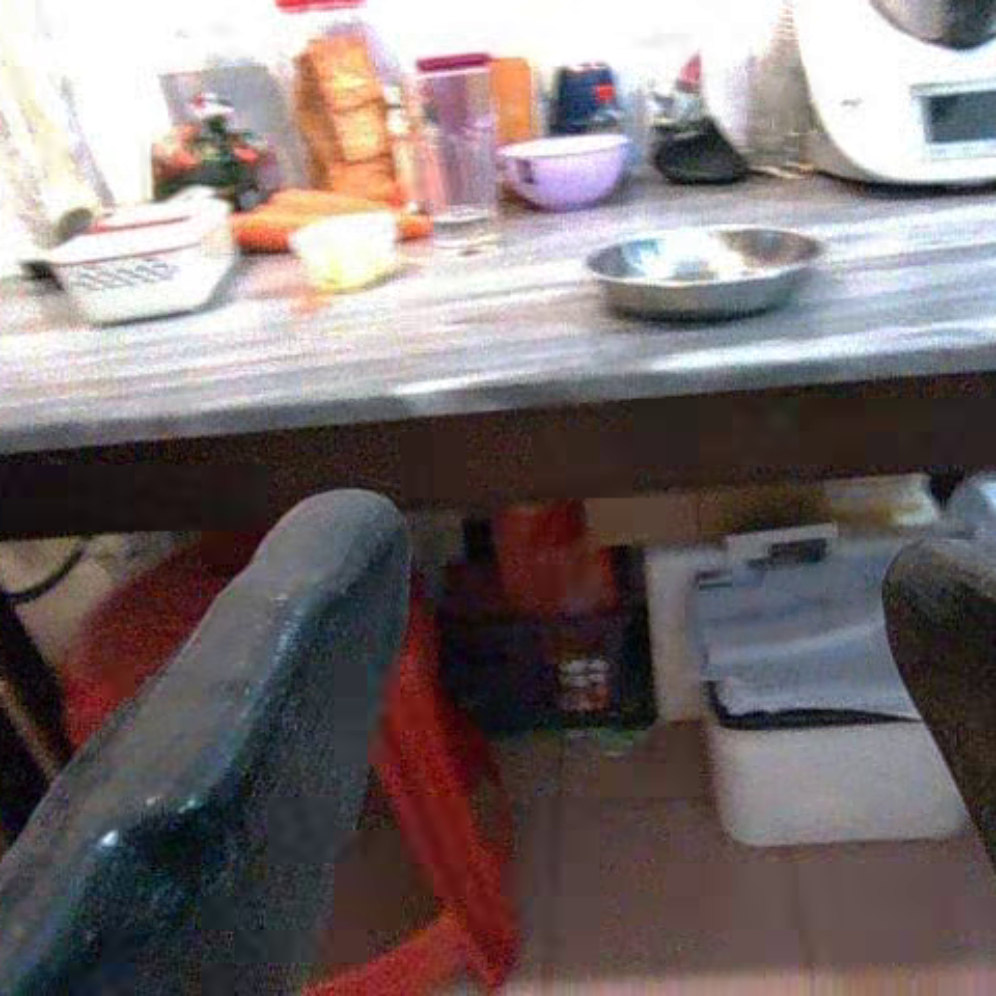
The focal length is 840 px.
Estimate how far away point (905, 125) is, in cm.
77.0
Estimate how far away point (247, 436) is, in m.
0.47
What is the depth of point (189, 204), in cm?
75.1
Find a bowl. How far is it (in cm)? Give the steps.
Pixel: (667, 260)
Opposite edges: (592, 272), (810, 272)
Size in pixels = 810 - 592 = 218 px
Physical size ≈ 14.2 cm
Distance = focal length * physical size / size in pixels = 840 * 14.2 / 218 = 54.7 cm
